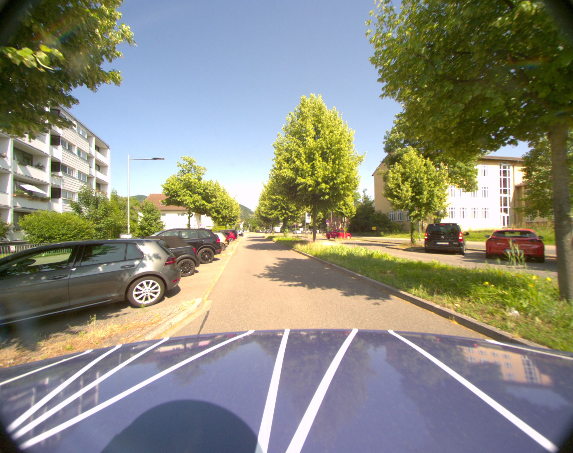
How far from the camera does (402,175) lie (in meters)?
15.4

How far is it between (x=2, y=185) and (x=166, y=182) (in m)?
15.2

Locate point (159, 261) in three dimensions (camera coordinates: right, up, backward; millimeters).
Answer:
(-2831, -730, -4458)

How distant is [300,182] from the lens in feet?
35.7

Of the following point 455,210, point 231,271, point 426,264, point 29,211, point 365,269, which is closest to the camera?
point 365,269

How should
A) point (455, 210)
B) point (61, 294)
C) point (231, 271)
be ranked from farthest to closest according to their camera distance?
point (455, 210), point (231, 271), point (61, 294)

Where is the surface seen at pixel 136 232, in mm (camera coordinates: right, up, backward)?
(-23261, -608, -30987)

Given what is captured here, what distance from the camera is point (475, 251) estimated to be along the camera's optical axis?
13.2 metres

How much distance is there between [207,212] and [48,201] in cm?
1822

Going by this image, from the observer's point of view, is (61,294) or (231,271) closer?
(61,294)

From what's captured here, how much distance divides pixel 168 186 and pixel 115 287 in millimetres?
8245

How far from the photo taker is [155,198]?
174 feet

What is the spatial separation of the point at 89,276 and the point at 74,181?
27.9 m

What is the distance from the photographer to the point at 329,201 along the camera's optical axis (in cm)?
1387

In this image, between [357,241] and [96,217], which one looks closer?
[96,217]

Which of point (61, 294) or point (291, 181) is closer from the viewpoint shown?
point (61, 294)

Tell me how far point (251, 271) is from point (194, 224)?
50.7m

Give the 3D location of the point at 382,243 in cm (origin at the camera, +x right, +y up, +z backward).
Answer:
(1039, -158, -2204)

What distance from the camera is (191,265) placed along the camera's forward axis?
7128mm

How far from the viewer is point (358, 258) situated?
8.42 metres

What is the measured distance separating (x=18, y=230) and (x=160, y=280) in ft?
70.2

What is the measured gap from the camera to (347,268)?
6.95m

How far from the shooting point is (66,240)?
13627mm
